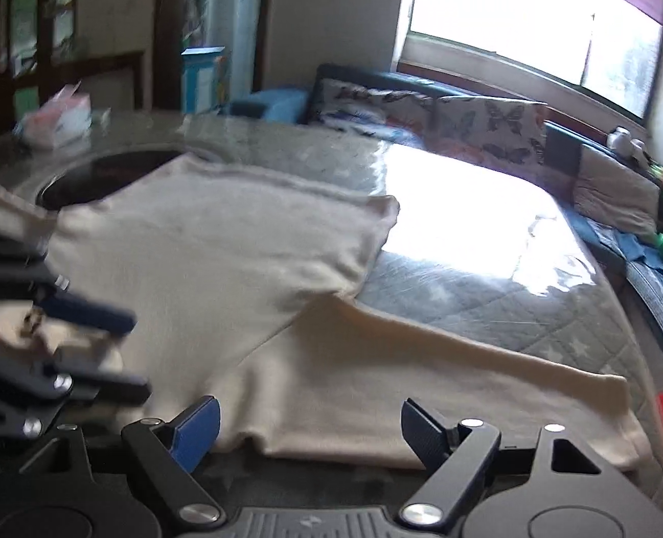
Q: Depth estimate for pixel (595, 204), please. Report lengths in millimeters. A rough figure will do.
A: The distance between the lens and pixel (595, 204) is 1682 millimeters.
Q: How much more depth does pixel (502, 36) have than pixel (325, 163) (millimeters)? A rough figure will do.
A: Along the optical axis, pixel (502, 36) is offset behind pixel (325, 163) by 1776 millimeters.
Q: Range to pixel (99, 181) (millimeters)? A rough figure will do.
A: Pixel (99, 181) appears at a camera distance of 399 millimeters.
